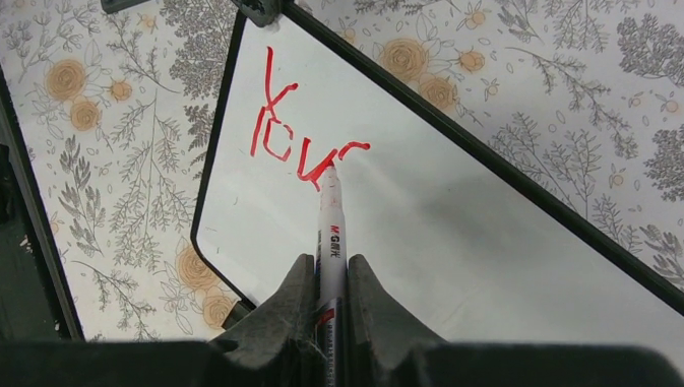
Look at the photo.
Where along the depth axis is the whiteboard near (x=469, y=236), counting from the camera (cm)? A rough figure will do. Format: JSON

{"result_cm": 19}

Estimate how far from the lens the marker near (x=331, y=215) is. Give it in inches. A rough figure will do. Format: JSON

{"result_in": 6}

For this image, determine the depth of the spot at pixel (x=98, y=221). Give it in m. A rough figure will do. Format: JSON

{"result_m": 0.37}

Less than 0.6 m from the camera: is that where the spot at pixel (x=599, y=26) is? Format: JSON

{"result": true}

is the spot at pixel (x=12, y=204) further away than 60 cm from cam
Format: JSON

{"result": false}

